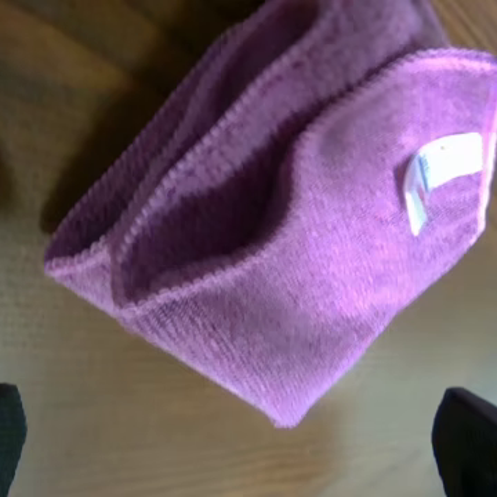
(1) Should the gripper head right in the camera's view if it wants to get sideways closer to the small white tag @ 449,159?
Solution: yes
(2) If I widen the canvas only on the side opposite where the small white tag @ 449,159 lies relative to the gripper, do I extend the right or left edge?
Solution: left
